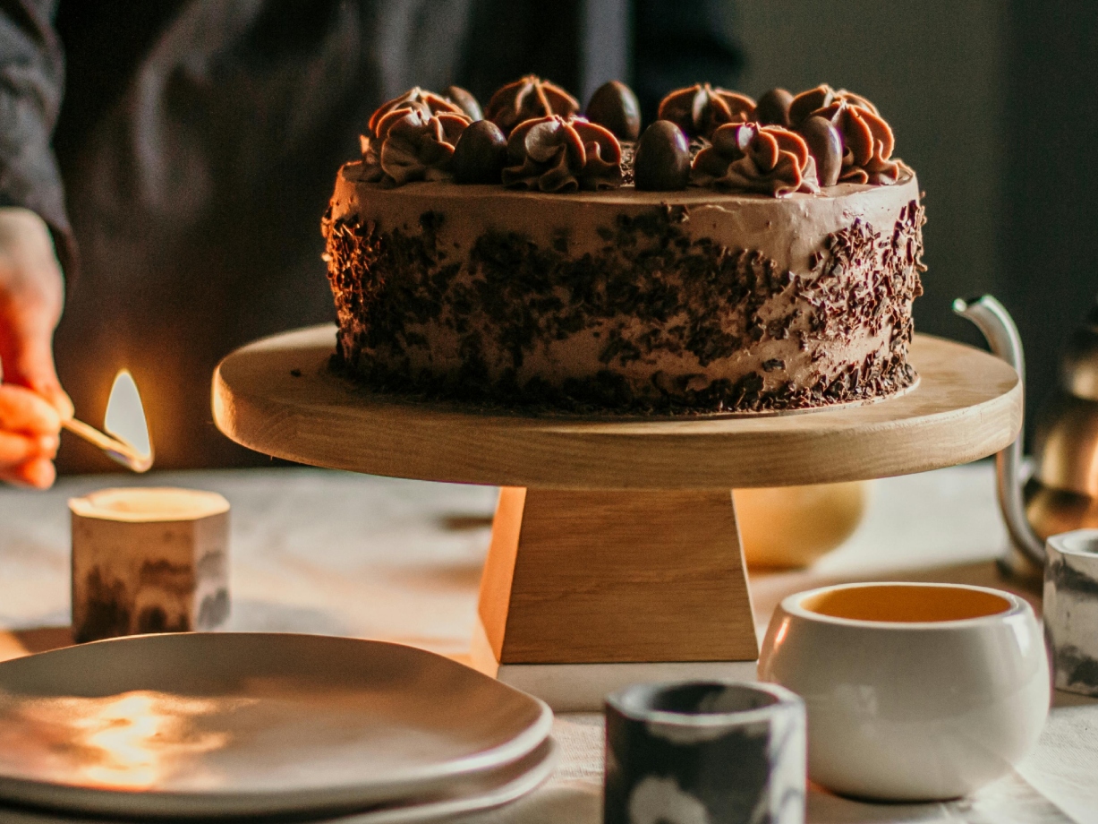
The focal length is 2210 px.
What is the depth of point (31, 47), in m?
1.171
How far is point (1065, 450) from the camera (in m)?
1.007
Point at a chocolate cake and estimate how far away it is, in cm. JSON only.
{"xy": [627, 250], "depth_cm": 80.2}
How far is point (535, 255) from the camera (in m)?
0.808
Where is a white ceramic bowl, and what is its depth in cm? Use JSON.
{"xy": [913, 685], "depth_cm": 71.2}
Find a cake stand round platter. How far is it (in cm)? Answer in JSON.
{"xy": [608, 496], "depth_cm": 86.0}
